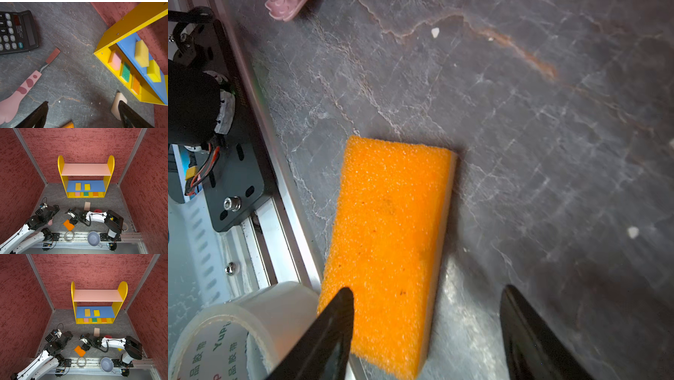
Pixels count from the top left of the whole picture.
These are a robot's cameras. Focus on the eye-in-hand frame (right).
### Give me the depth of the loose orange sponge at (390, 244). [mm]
146 mm

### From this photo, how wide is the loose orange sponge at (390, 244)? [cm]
6.9 cm

